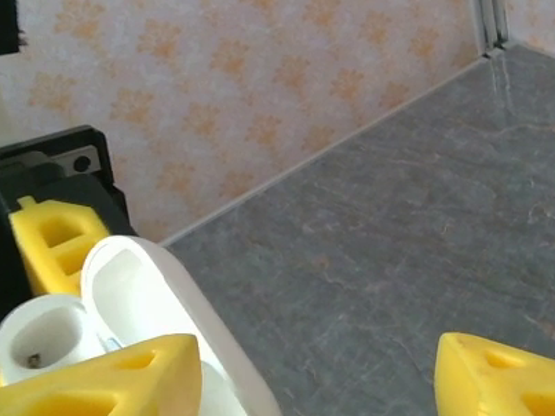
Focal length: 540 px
- Depth of the open case located at x=167, y=346 from the viewer? Use metres. Round it.
- The open case located at x=167, y=346 sits about 0.09 meters away.
- Determine whether point x=488, y=73 is positioned farther from the camera than point x=380, y=356.
- yes
- Tell me the distance between point x=521, y=267 and the open case located at x=167, y=346. Use metres. Round it.
- Somewhere around 0.48 meters.
- Quick sanity check: point x=521, y=267 more than 1 meter out from the camera?
- no
- What's the distance between point x=380, y=356 and point x=384, y=189? Use metres. Round it.
- Roughly 0.22 meters in a straight line.
